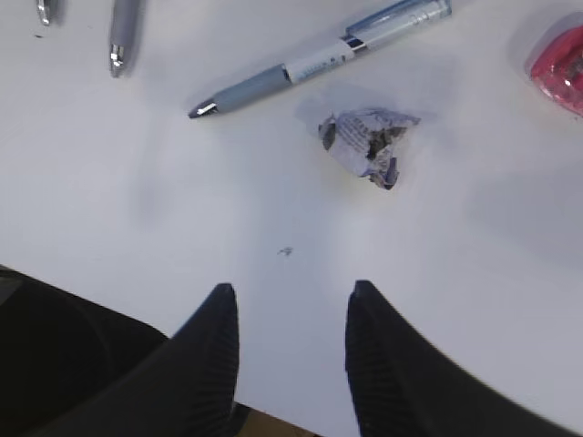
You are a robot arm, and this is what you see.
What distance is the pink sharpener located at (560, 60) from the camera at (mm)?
About 208 mm.

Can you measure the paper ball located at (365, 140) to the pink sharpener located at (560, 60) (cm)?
Straight line: 9.7 cm.

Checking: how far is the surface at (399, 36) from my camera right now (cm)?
It's 22.0 cm away.

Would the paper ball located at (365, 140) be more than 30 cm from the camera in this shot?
No

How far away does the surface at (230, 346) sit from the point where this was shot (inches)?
Close to 4.1 in.

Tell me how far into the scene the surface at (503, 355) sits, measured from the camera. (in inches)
The depth is 9.9 in.

